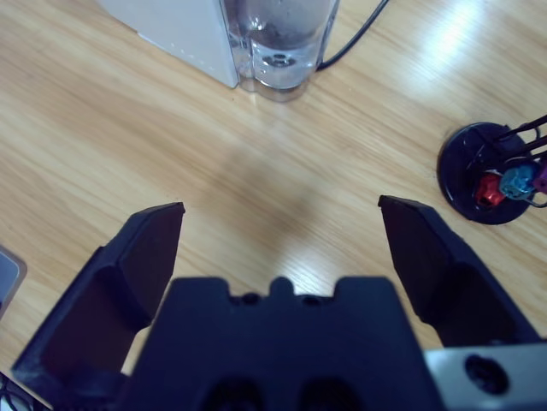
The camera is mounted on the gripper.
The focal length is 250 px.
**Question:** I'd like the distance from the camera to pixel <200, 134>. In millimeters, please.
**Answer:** 270mm from the camera.

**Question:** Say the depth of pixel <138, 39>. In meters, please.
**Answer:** It's roughly 0.277m from the lens.

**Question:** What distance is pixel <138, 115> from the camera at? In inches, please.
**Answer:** That's 10.6in.

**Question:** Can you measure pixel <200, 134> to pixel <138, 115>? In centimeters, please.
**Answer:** Somewhere around 7.0cm.

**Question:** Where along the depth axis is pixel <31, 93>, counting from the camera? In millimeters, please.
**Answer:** 269mm, roughly.

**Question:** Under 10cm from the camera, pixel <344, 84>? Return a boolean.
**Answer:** False

